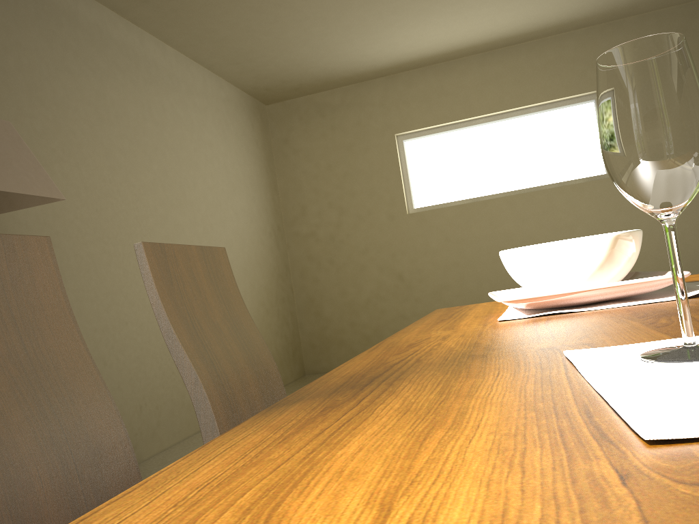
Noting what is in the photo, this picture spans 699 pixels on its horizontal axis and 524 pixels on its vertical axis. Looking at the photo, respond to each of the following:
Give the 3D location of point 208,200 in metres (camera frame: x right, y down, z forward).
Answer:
(-1.18, -0.51, 5.07)

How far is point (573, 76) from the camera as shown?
5.83 metres

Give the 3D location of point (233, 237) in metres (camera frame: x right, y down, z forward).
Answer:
(-1.03, -0.22, 5.41)

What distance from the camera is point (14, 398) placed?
0.71 m

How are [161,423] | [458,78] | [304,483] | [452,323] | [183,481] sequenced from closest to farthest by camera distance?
[304,483] < [183,481] < [452,323] < [161,423] < [458,78]

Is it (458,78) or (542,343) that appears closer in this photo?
(542,343)

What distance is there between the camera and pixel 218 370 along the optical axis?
114 centimetres

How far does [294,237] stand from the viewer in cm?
660

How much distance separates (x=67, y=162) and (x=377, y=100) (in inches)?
142

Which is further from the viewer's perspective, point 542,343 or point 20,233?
point 20,233

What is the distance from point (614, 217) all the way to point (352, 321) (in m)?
2.78

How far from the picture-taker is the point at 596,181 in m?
5.77

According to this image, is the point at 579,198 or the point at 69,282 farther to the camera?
the point at 579,198

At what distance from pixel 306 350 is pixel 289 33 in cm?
325

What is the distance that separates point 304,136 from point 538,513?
6.54 metres

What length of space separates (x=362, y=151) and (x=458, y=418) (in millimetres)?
6151

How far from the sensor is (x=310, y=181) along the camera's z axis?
6.55 metres

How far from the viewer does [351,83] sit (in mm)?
6384

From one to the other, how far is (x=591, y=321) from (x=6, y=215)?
9.95 ft

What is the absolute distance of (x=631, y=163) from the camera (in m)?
0.43

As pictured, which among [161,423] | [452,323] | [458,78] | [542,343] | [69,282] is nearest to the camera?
[542,343]

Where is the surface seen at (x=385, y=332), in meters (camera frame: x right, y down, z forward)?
(0.37, 0.74, 6.33)

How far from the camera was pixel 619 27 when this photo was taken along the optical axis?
5.71 m
